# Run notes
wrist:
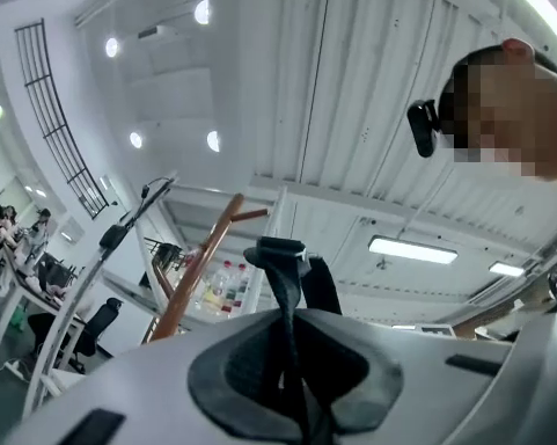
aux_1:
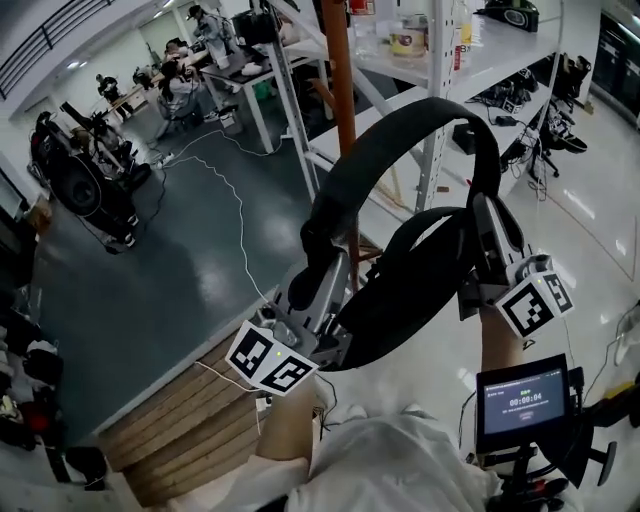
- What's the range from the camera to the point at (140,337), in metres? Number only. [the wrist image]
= 2.69
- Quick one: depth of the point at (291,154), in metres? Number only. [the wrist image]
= 1.56
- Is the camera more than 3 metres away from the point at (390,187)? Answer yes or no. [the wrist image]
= no
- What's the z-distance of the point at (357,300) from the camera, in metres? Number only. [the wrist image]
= 3.41
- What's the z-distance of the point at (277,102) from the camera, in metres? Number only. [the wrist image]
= 1.24
